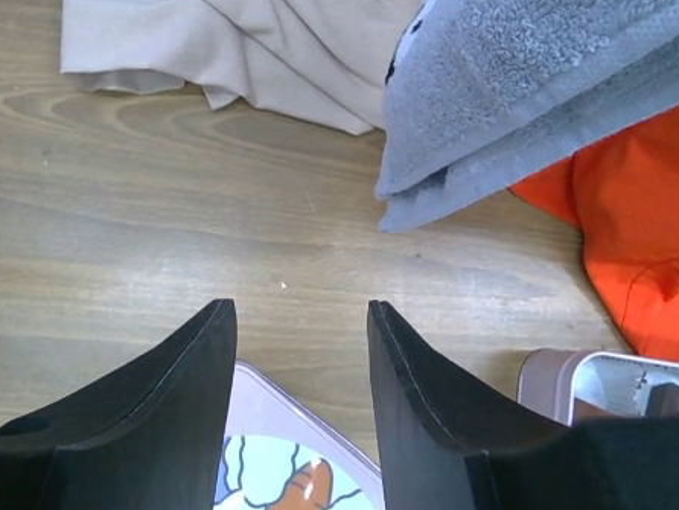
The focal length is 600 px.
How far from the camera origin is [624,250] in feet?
1.14

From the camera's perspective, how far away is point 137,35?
0.32 metres

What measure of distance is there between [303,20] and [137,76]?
0.10m

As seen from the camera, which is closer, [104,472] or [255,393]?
[104,472]

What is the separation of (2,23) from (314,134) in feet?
0.64

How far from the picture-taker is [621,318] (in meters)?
0.38

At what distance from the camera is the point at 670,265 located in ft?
1.14

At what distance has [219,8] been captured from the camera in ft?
1.10

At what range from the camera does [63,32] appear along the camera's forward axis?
1.044ft

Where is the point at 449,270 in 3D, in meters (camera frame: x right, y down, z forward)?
(0.068, 0.009, 0.371)

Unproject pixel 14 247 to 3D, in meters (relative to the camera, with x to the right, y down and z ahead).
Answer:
(-0.182, -0.004, 0.327)

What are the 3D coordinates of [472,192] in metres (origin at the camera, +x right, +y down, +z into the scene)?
(0.044, -0.021, 0.198)

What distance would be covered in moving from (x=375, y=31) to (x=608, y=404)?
26.3 centimetres

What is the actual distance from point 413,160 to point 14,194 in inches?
9.23

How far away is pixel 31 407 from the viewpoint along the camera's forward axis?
320 millimetres

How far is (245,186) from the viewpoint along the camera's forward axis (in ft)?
1.16

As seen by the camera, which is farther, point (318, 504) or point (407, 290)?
point (407, 290)

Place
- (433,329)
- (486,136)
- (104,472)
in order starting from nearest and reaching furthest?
(104,472) < (486,136) < (433,329)

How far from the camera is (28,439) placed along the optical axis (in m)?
0.07

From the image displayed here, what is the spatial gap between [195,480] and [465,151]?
0.423 ft

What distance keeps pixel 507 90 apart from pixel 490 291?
0.805ft

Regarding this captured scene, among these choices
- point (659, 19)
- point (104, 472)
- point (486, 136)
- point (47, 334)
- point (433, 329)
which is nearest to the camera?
point (104, 472)
